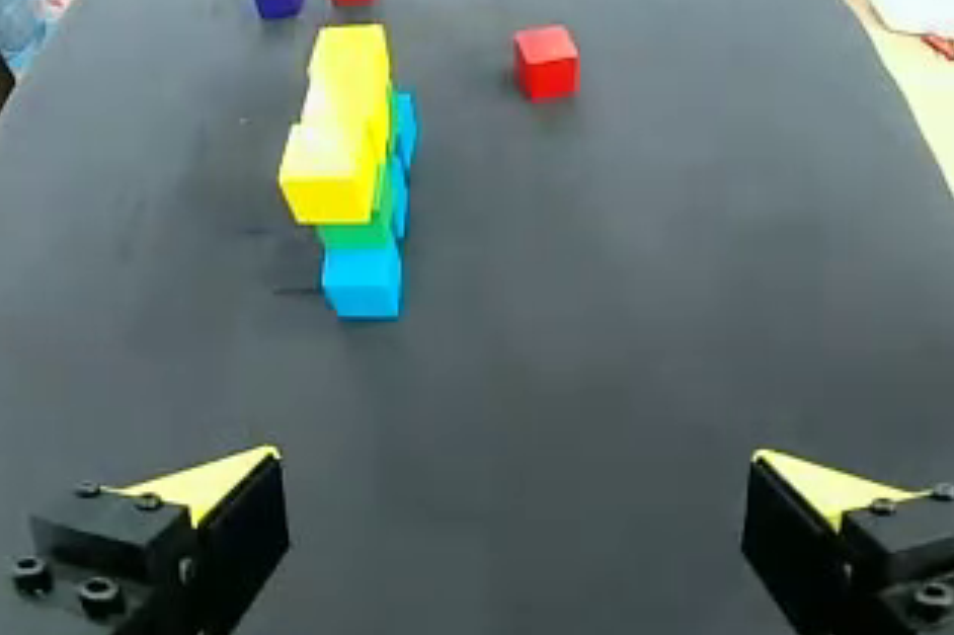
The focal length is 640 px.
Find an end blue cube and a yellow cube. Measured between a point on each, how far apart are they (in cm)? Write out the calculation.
End blue cube: at (356, 274), depth ~ 27.6 cm
Yellow cube: at (323, 168), depth ~ 23.8 cm
Difference in the image plane ~ 4.4 cm
Depth difference = 27.6 - 23.8 = 3.8 cm
Total distance = sqrt(difference in the image plane**2 + depth difference**2) = sqrt(4.4**2 + 3.8**2) = 5.8 cm
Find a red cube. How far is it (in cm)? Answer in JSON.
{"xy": [548, 53], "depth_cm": 36.0}
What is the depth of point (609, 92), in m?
0.382
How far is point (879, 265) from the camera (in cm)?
30.9
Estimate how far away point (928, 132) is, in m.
1.422
